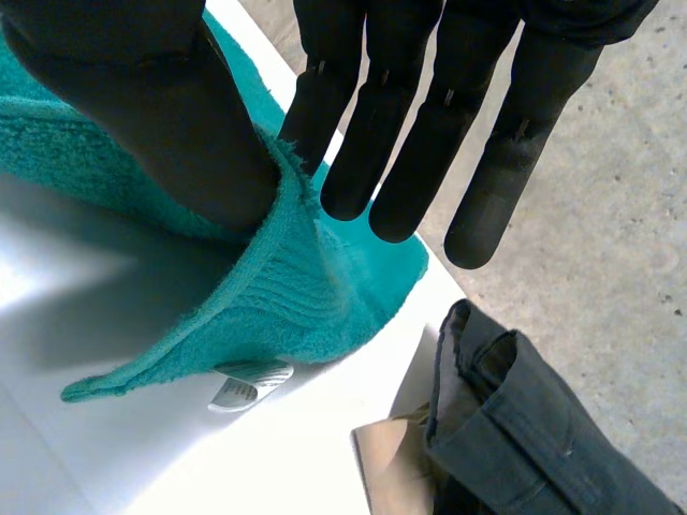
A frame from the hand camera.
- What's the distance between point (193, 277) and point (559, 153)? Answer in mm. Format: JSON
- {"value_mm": 503}
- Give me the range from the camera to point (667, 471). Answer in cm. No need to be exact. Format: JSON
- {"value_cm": 59}
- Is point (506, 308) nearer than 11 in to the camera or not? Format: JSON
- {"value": false}
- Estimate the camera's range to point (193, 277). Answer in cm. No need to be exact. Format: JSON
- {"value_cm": 22}
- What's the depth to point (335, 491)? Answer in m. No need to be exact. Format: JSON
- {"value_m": 0.21}
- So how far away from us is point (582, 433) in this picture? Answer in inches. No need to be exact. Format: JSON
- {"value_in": 8}
